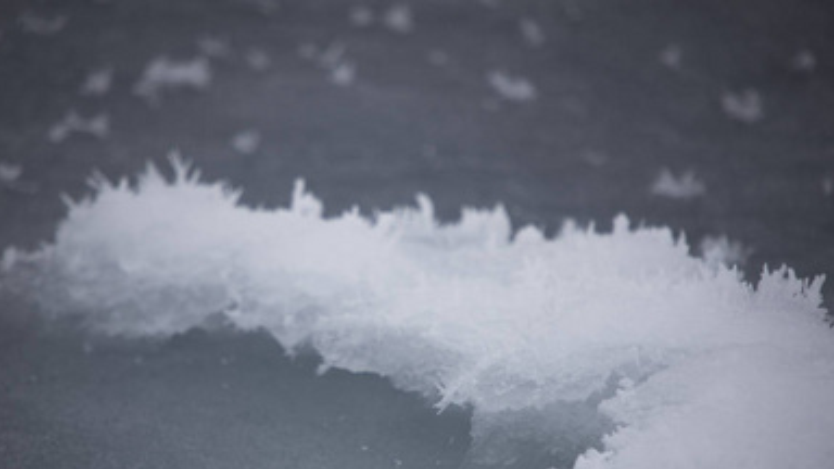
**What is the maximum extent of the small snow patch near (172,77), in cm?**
4.9 centimetres

